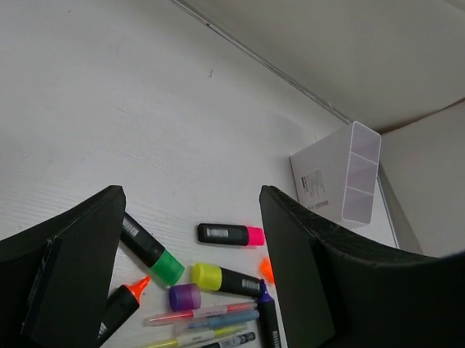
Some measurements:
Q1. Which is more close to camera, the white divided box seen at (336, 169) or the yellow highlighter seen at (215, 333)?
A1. The yellow highlighter

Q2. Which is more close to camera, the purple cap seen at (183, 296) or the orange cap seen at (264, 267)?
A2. The purple cap

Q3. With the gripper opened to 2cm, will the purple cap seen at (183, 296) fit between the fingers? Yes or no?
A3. No

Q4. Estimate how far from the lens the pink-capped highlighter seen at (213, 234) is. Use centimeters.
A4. 39.7cm

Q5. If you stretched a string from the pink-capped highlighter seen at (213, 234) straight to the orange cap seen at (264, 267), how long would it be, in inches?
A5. 3.9in

